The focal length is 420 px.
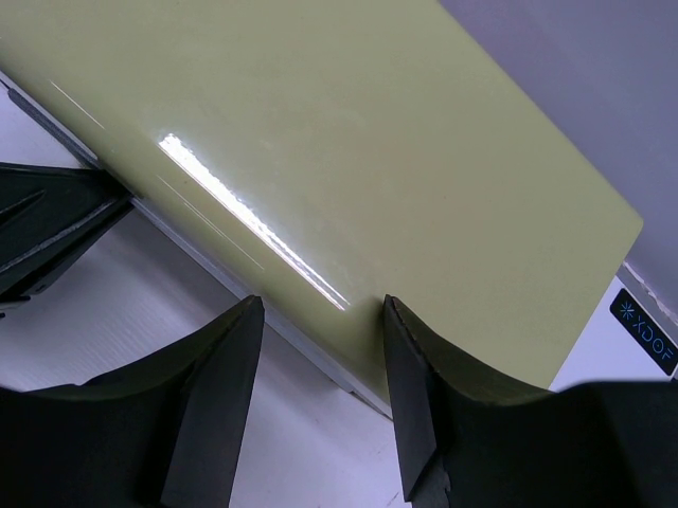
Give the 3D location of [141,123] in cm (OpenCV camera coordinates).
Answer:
(-6.5, -4.5, 13.5)

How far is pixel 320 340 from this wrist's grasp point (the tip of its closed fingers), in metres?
0.012

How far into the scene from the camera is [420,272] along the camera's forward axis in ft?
0.516

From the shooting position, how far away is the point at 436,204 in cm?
16.2

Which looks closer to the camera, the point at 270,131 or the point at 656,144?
the point at 270,131

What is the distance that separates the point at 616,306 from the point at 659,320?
0.232 ft

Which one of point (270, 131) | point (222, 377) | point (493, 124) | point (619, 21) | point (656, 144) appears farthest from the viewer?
point (656, 144)

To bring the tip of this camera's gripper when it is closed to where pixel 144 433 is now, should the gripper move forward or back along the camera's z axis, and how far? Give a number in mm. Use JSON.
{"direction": "back", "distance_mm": 89}

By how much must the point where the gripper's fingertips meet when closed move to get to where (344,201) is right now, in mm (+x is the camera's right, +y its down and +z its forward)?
(8, -38, 3)

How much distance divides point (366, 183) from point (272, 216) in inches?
1.47

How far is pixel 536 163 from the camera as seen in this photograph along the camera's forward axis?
17.8 cm

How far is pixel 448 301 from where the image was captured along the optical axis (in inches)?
6.26

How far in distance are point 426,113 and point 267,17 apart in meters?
0.070

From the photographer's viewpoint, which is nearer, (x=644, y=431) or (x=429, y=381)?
(x=644, y=431)

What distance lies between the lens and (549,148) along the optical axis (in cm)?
18.1

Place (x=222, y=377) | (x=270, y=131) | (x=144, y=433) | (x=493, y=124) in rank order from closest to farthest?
(x=144, y=433) < (x=222, y=377) < (x=270, y=131) < (x=493, y=124)

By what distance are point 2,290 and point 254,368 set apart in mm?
125

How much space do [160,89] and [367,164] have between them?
0.076m

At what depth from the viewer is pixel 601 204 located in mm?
185

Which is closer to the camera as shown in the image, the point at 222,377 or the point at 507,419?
the point at 507,419

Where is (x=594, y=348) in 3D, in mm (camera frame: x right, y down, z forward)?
(267, 92, 429)

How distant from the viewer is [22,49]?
12.9 cm

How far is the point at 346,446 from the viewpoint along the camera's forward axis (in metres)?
0.348

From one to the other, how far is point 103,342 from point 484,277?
28.0 cm

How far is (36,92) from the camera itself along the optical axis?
133mm

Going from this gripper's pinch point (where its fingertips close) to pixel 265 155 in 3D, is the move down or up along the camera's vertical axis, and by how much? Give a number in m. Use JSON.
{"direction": "up", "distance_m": 0.054}

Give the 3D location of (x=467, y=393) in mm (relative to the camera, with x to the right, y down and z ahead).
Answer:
(21, 21, 66)
